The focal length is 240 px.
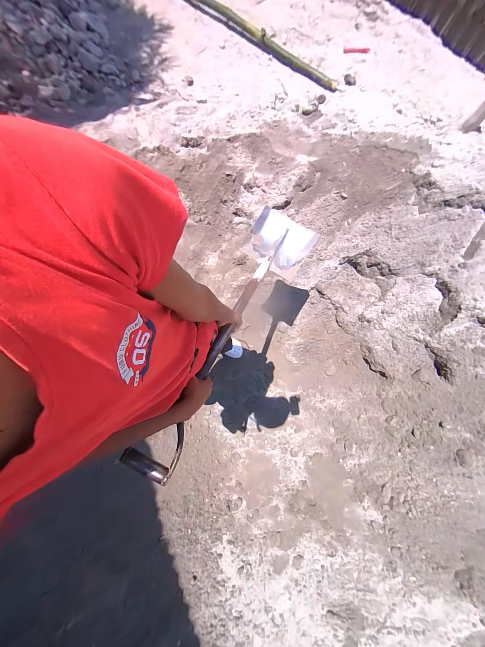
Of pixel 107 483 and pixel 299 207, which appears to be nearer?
pixel 107 483

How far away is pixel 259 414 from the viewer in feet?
4.421

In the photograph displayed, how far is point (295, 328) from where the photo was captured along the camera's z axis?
55.45 inches

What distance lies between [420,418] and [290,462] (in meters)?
0.712

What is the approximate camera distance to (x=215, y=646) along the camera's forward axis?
43.26 inches

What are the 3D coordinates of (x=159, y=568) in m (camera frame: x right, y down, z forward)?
(-0.363, 1.075, 1.041)

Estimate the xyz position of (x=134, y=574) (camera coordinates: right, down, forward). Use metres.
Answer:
(-0.435, 1.008, 0.953)

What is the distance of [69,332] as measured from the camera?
0.526 feet

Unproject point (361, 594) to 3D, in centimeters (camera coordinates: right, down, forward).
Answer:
(59.9, 136.6, 119.5)

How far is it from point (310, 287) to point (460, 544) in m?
1.437

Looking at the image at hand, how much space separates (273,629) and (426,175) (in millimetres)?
2331

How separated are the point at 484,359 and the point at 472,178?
828 millimetres

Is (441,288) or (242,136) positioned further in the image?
(242,136)

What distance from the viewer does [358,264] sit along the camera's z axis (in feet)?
4.452

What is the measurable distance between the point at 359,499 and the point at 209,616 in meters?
0.911

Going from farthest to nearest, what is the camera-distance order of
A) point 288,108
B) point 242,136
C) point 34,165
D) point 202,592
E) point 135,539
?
point 288,108 → point 242,136 → point 202,592 → point 135,539 → point 34,165

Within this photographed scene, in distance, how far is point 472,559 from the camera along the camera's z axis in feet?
3.612

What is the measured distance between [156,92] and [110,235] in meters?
2.412

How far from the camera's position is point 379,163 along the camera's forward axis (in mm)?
1229

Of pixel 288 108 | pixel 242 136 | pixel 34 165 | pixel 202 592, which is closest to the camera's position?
pixel 34 165

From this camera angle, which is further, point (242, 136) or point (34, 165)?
point (242, 136)

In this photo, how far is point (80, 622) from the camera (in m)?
0.832

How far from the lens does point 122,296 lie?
190 mm
